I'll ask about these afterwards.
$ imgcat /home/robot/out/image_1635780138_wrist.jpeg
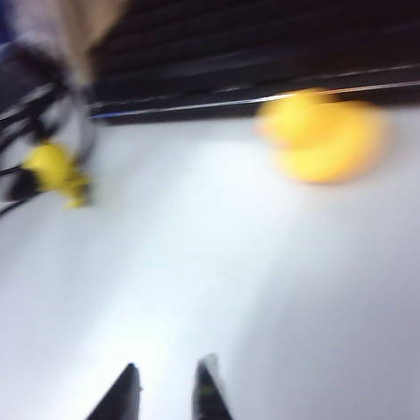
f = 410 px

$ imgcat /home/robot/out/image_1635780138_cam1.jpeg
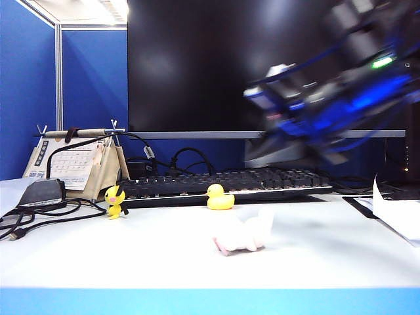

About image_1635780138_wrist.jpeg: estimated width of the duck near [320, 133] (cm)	7
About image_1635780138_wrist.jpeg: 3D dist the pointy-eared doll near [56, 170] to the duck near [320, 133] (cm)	18
